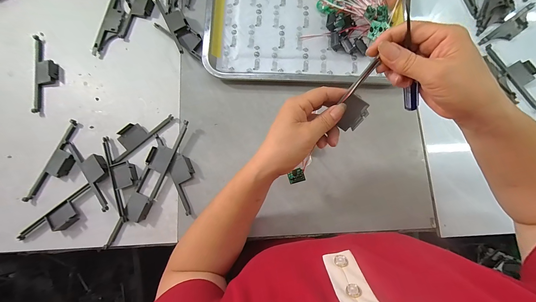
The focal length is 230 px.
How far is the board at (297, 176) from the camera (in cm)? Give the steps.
Edges: (288, 178), (304, 173)
True size ~ 2.3 cm
Size in the image = sqrt((304 - 288)**2 + (178 - 173)**2) = 17 px
Depth = focal length * true size / size in the image = 230 * 2.3 / 17 = 31.1 cm
